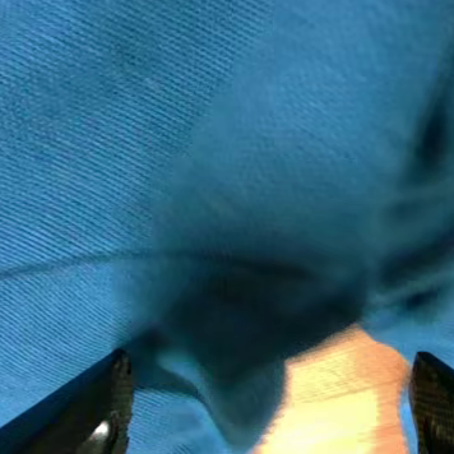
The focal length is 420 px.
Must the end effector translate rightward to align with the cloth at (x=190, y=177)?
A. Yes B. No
B

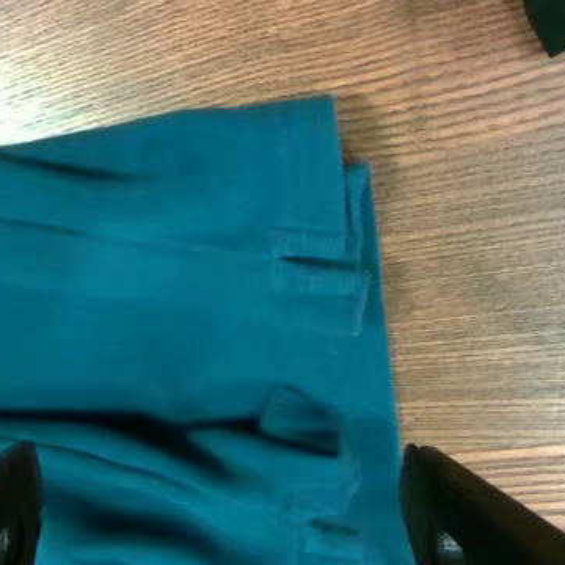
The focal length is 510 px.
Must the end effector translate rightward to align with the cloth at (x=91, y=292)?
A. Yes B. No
B

